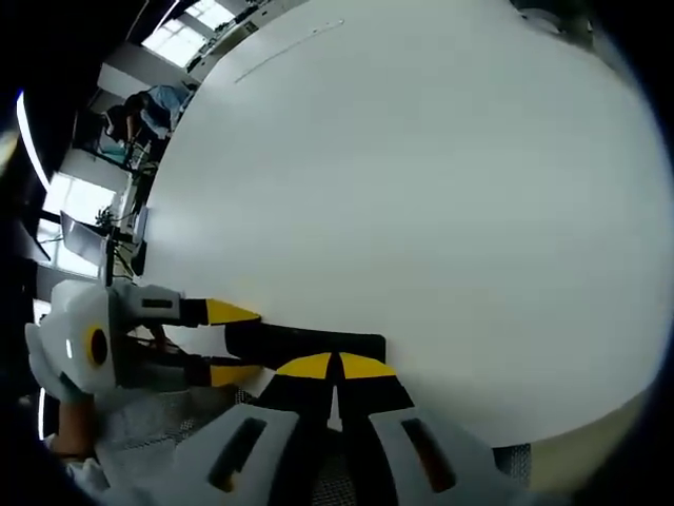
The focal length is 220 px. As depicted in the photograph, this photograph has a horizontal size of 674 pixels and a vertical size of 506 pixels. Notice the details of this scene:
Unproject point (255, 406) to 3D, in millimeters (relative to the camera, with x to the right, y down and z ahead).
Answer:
(-27, 52, 58)

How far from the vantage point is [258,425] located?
0.171ft

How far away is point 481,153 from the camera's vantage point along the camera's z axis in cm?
12.0

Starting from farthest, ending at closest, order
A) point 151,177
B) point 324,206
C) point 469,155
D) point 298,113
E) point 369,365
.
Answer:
point 151,177 → point 298,113 → point 324,206 → point 469,155 → point 369,365

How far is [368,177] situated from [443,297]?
0.101 m

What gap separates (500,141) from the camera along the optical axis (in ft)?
0.370

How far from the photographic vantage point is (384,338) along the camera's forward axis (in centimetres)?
12.8

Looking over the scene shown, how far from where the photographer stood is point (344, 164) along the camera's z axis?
0.566 feet

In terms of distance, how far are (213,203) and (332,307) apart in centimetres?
22.5

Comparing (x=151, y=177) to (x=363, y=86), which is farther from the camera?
(x=151, y=177)

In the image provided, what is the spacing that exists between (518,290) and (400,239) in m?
0.085

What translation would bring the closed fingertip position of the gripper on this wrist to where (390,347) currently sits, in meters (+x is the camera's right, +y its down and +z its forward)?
(0.023, 0.005, 0.001)

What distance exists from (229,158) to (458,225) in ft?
0.980

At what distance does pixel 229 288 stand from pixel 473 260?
0.221 meters

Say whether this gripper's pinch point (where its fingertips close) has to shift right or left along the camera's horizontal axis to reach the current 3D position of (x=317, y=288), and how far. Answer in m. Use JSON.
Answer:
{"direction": "left", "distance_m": 0.024}

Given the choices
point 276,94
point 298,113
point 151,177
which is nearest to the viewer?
point 298,113

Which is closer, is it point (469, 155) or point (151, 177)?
point (469, 155)

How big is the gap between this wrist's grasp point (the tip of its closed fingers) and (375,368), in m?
0.039

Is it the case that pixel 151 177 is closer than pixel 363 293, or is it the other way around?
pixel 363 293

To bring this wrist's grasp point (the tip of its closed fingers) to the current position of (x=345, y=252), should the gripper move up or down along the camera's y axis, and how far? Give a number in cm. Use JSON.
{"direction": "up", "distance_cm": 5.6}

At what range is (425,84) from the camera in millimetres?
149

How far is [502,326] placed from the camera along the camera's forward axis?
0.322ft

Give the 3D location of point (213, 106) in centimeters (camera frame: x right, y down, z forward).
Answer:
(-30.5, -36.5, 40.5)

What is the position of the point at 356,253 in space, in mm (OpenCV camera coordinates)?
(15, 0, 153)

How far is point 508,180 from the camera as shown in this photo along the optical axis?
4.29 inches

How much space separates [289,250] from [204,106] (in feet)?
1.960

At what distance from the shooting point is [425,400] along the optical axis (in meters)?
0.110
